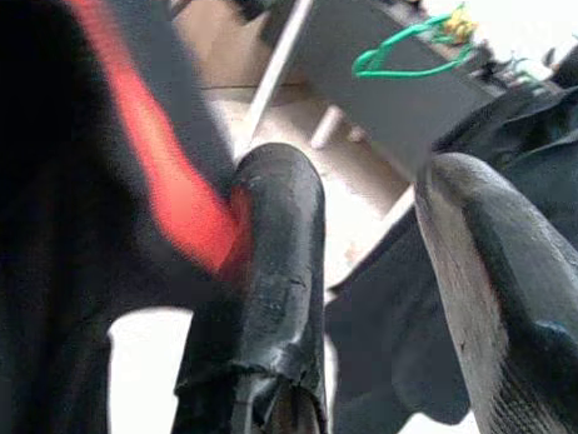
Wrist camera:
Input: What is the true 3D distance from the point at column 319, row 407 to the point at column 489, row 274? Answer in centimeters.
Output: 3 centimetres
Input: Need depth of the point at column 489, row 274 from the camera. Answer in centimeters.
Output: 6 centimetres
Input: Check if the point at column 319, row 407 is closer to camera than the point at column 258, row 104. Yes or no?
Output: yes
